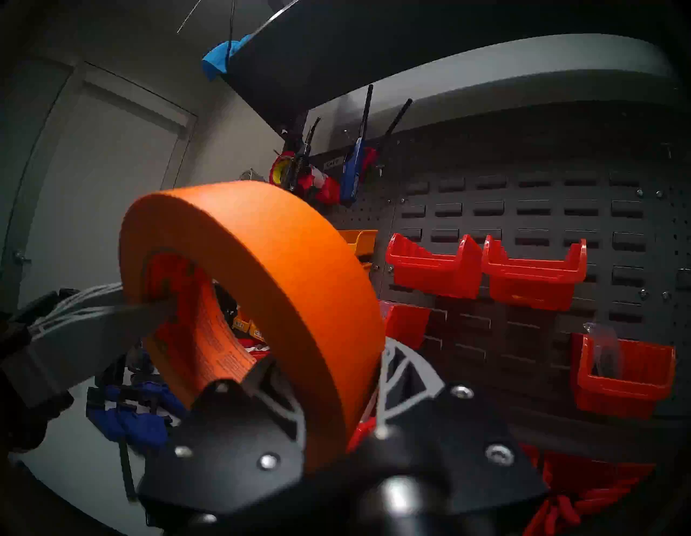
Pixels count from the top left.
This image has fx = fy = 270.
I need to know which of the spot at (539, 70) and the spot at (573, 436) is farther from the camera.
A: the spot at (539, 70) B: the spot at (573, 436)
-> A
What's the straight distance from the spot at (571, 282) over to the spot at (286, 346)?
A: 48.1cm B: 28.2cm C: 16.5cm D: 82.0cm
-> B
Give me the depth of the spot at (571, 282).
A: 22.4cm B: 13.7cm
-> A
